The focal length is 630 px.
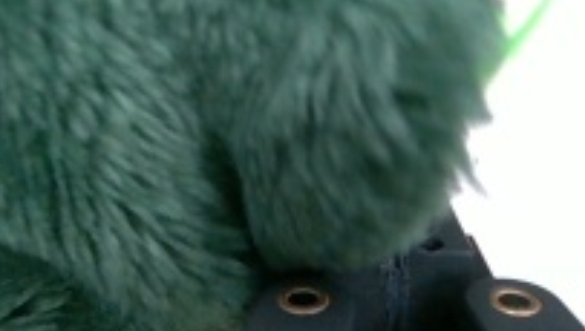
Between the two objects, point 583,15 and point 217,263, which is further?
point 583,15

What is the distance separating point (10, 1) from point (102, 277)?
0.120 ft

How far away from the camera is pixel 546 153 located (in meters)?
0.14

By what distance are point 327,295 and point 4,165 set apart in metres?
0.04

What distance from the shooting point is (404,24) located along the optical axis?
74 millimetres

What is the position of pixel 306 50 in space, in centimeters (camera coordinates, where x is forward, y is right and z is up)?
(7.5, 0.2, 1.4)

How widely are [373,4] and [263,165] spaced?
0.078 feet

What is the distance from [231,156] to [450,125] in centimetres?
2.8

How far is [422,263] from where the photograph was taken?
0.265 feet

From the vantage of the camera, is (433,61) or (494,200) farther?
(494,200)

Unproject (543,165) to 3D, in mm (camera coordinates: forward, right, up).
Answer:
(140, 57, 0)

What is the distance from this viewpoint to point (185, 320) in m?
0.09

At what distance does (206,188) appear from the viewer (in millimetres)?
83

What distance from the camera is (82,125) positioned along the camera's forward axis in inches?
3.10

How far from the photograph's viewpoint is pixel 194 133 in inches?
3.21

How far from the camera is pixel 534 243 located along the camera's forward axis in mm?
132

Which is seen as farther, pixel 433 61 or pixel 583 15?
pixel 583 15
